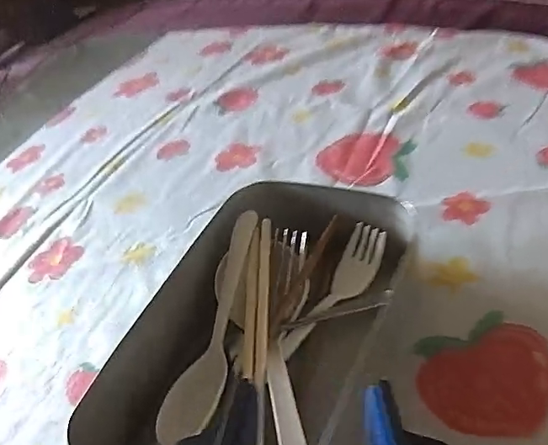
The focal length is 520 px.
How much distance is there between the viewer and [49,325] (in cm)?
35.6

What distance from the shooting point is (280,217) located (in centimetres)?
34.0

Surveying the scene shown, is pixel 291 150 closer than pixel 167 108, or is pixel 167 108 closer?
pixel 291 150

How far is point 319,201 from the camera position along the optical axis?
0.324 metres

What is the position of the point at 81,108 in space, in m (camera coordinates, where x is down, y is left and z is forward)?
(-0.159, 0.265, 0.669)

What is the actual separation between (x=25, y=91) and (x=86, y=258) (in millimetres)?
565

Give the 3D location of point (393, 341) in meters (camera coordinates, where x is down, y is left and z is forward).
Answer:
(0.067, -0.068, 0.284)

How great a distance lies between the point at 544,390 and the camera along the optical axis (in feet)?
0.773

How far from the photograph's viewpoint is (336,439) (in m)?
0.199

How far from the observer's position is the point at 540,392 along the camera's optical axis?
0.236m

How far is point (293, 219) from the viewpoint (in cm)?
33.7

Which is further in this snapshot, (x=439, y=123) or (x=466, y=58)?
(x=466, y=58)

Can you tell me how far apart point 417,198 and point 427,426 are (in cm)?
18.3

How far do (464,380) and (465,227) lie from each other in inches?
4.83

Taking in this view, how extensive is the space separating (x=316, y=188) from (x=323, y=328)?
0.087 metres

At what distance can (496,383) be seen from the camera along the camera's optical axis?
24.8cm

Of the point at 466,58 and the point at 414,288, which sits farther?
the point at 466,58
